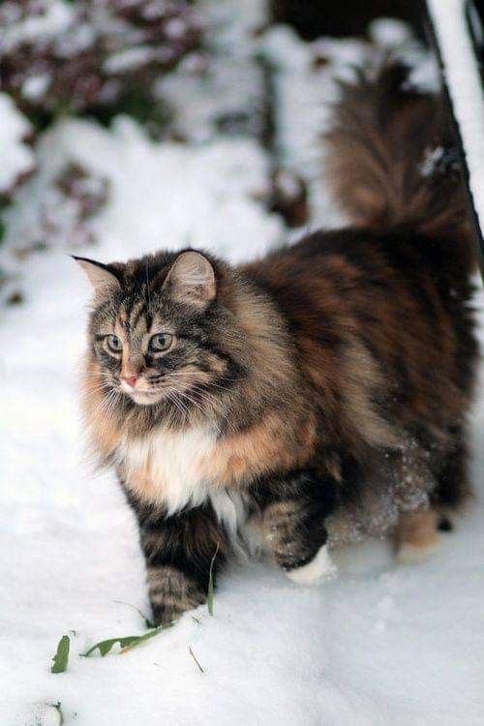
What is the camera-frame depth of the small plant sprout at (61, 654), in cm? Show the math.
Opposite edges: (65, 635), (57, 674)
True size across the line of sight: about 2.8 cm
Apparent size = sqrt((65 - 57)^2 + (674 - 635)^2) = 40 px
Focal length: about 2790 px
Depth = focal length * true size / apparent size = 2790 * 2.8 / 40 = 195.3 cm
